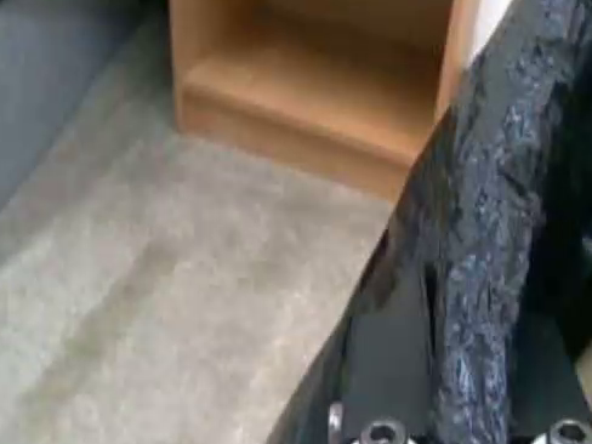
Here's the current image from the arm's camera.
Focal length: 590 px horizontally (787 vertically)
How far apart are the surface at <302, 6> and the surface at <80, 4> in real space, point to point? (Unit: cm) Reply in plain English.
Somewhere around 38.2 centimeters.

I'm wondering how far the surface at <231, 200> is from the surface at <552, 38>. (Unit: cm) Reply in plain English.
Somewhere around 75.5 centimeters.

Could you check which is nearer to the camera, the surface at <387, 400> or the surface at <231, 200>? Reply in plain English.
The nearer one is the surface at <387, 400>.

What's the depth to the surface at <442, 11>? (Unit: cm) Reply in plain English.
Maybe 104.0 centimeters.

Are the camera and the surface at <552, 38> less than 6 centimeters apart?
no

